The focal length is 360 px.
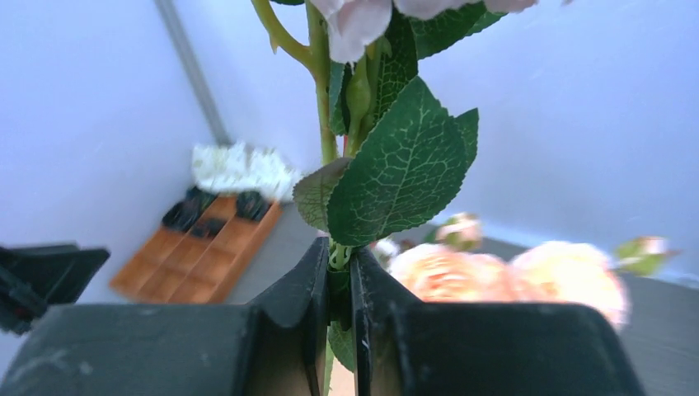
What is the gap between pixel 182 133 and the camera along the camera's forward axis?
915 millimetres

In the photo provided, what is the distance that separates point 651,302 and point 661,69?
43.3 centimetres

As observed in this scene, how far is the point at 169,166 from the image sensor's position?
90.4 cm

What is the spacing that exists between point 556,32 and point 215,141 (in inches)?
33.54

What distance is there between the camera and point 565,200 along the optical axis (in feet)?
2.292

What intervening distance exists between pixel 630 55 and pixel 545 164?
8.52 inches

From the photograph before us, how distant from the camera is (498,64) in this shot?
0.590 metres

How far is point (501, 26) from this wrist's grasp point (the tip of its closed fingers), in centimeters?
55.4

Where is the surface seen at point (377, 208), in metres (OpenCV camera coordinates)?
(0.009, 0.001, 0.096)

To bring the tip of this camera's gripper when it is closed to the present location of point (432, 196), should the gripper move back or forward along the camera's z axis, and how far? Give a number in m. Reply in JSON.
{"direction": "back", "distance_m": 0.053}

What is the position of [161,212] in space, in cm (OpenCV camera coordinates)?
(-47.3, 2.5, 91.5)

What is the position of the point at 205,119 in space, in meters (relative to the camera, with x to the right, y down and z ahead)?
(-0.382, -0.228, 0.971)

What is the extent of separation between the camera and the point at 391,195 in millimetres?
93

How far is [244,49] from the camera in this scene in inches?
31.36

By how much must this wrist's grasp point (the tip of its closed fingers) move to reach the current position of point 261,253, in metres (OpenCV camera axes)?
(-0.200, 0.105, 0.716)

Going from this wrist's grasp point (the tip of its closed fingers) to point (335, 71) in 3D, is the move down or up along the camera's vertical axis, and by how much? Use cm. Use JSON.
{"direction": "up", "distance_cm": 5.7}

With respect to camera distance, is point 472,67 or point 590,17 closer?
point 590,17

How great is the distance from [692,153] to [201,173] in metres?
0.997

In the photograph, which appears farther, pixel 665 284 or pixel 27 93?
pixel 665 284

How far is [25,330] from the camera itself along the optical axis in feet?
0.959

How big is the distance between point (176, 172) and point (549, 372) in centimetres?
101.4

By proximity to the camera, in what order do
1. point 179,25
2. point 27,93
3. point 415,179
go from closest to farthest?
point 415,179 → point 27,93 → point 179,25

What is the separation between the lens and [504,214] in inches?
30.86

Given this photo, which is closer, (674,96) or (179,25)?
(674,96)

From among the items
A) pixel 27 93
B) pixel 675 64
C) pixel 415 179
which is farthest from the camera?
pixel 27 93

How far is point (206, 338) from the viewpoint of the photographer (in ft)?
0.104

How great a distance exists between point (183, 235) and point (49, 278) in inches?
22.62
